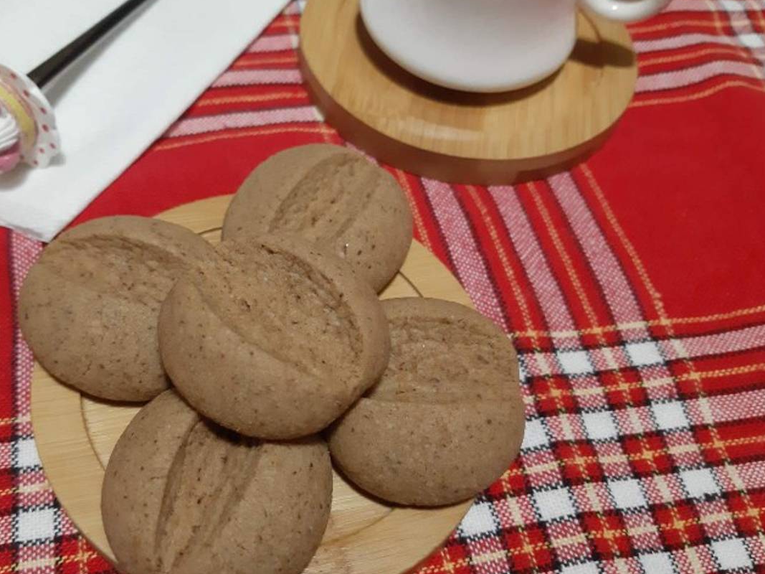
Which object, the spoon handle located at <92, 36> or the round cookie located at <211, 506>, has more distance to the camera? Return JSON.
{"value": "spoon handle"}
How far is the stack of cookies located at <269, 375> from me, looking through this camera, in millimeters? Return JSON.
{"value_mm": 254}
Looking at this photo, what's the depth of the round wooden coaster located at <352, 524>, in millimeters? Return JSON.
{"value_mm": 283}
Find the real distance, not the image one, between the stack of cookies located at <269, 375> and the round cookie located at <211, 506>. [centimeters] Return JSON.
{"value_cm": 4.0}
